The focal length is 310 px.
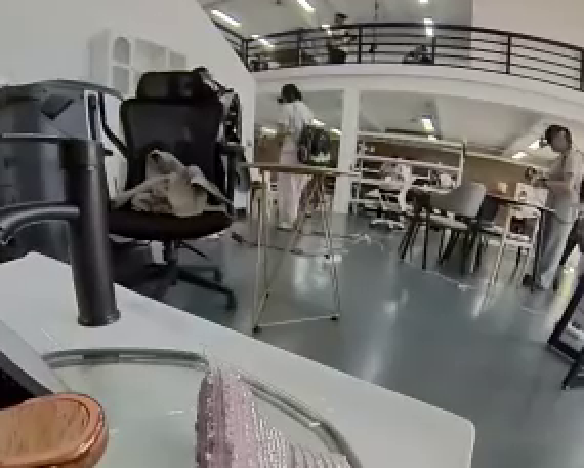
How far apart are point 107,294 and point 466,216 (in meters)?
2.687

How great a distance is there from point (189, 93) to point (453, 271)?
241.4cm

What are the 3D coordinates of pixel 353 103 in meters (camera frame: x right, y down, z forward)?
(1.045, -2.230, 5.327)

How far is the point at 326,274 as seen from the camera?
2.075 metres

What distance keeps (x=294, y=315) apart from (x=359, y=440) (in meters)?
1.280

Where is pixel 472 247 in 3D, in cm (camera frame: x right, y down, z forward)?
(159.2, 5.5, 260.2)

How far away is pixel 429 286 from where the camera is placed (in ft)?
6.895

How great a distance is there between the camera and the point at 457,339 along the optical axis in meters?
1.352

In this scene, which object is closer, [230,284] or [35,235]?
[35,235]

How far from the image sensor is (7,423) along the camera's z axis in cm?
6.3

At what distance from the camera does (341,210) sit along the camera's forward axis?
5022 millimetres

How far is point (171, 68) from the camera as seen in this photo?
2.956 m

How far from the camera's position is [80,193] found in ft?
0.803

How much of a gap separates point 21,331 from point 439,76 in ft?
19.504

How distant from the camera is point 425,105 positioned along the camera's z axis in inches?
209.04

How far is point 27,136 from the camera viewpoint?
19.8 cm

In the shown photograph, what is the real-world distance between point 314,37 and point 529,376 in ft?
20.041

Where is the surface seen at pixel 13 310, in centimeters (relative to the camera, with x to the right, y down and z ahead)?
(-33.4, 7.2, 27.9)

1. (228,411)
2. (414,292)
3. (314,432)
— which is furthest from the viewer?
(414,292)

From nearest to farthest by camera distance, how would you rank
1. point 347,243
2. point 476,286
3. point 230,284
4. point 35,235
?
point 35,235
point 230,284
point 476,286
point 347,243

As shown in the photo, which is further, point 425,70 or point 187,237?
point 425,70

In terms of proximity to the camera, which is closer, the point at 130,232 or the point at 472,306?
the point at 130,232

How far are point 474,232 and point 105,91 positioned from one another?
283.3cm
